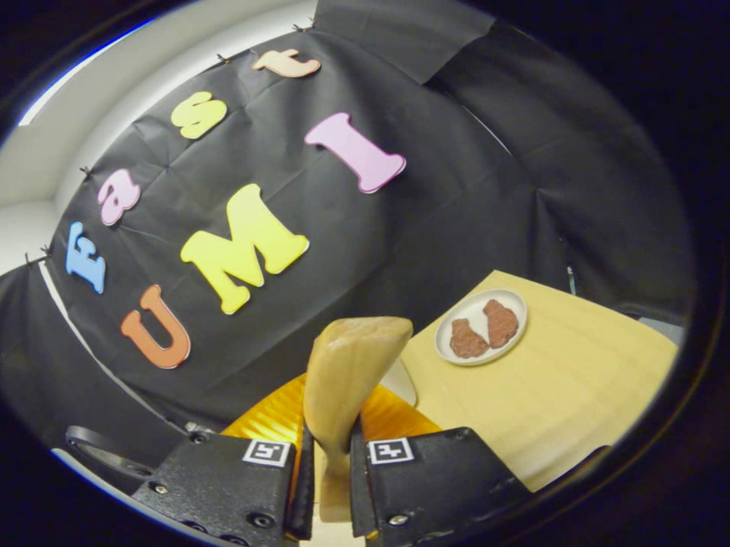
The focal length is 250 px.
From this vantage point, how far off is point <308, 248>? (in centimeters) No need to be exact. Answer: It's 67 cm away.
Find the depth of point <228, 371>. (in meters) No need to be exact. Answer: About 0.66 m from the camera.
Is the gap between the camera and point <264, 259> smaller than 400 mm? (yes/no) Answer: no
